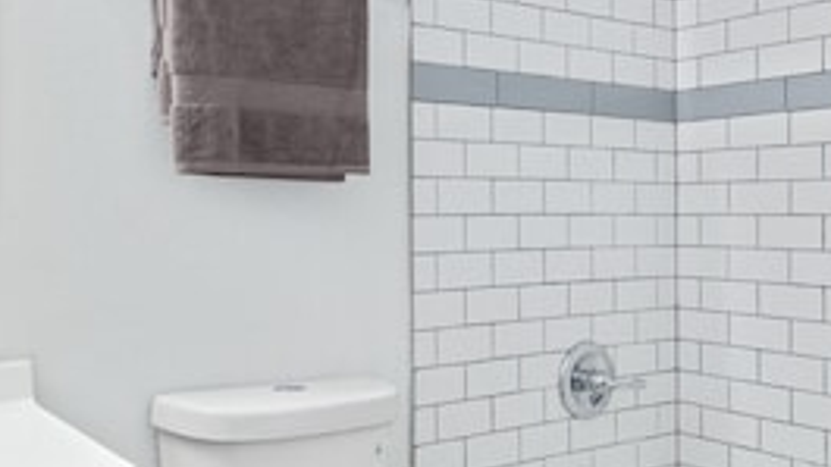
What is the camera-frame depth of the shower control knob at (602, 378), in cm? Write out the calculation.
Edges: (572, 418), (639, 376)
True span across the view ~ 19.4 cm
Span in the image = sqrt((639 - 572)**2 + (418 - 376)**2) = 79 px
Focal length ~ 930 px
Depth = focal length * true span / span in the image = 930 * 19.4 / 79 = 228.4 cm
